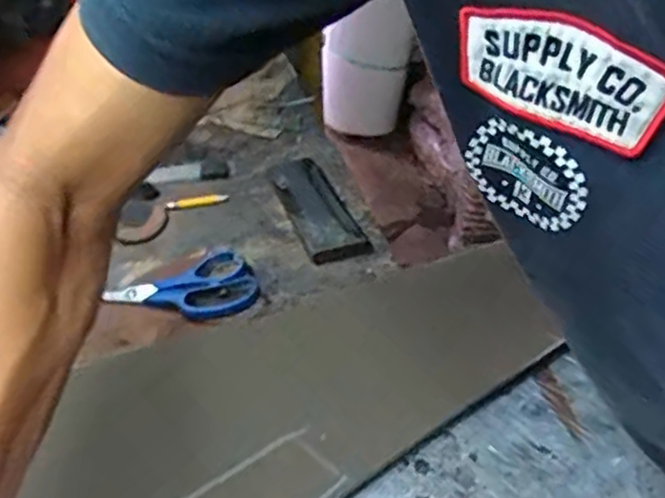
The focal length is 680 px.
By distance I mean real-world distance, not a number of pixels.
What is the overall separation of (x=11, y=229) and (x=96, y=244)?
0.044m

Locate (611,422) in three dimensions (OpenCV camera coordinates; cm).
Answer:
(17.6, 10.8, 43.9)

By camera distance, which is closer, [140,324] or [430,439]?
[430,439]

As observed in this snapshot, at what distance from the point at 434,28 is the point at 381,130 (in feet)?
6.623

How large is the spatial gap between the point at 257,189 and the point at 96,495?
13.20 inches

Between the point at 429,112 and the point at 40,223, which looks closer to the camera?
the point at 40,223

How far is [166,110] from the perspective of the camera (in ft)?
0.937

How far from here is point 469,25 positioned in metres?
0.255

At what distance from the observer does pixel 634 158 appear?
0.259 m

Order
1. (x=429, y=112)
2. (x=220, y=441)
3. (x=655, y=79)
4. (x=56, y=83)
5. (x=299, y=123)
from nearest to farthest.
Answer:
(x=655, y=79) → (x=56, y=83) → (x=220, y=441) → (x=299, y=123) → (x=429, y=112)

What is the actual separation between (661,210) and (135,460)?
0.356m

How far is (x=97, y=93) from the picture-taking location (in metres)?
0.270

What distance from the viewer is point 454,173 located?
1.876 metres

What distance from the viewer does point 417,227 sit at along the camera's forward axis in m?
1.931

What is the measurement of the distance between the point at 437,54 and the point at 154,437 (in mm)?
325

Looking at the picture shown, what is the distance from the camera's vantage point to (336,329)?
0.522 meters

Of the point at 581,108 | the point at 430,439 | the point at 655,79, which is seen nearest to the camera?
the point at 655,79

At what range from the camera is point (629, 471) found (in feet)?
1.372

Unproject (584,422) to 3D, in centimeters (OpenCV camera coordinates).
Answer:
(15.9, 11.0, 44.3)

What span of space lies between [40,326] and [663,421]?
0.290 meters

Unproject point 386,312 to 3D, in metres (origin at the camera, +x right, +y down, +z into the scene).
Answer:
(0.041, 0.048, 0.528)

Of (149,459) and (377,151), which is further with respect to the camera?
(377,151)

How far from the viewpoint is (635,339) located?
0.309 metres
